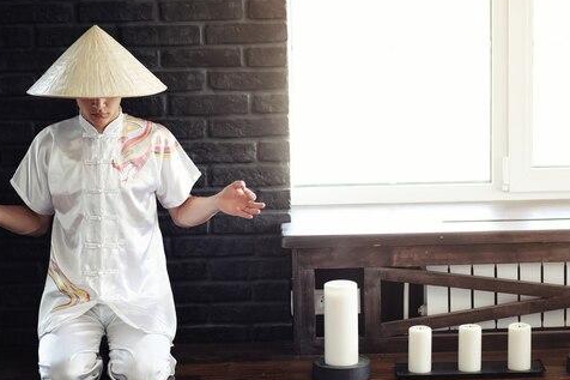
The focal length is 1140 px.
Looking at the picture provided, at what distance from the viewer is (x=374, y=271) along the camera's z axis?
386 centimetres

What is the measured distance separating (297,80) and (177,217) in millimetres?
847

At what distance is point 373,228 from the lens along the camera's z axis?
390cm

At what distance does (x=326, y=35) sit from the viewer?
14.2 feet

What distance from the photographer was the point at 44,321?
12.0 feet

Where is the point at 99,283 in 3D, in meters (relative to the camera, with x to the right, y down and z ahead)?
(-0.58, 0.29, 3.60)

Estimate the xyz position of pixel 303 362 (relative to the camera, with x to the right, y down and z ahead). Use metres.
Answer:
(0.06, 0.59, 3.87)

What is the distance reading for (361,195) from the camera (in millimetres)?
4385

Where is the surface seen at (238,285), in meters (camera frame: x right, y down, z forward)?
(-0.17, 0.34, 4.09)

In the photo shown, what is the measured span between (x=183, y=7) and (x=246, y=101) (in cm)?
39

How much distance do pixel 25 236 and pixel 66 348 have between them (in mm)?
659

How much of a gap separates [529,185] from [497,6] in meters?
0.70

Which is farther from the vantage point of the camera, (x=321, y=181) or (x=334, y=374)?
(x=321, y=181)

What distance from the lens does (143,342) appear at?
359 centimetres

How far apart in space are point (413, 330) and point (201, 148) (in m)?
0.99

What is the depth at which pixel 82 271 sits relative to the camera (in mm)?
3620

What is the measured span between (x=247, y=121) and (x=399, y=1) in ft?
2.61

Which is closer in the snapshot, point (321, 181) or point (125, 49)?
point (125, 49)

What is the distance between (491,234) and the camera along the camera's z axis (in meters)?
3.80

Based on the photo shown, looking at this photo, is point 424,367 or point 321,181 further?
point 321,181

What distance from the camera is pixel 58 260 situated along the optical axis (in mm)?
3664
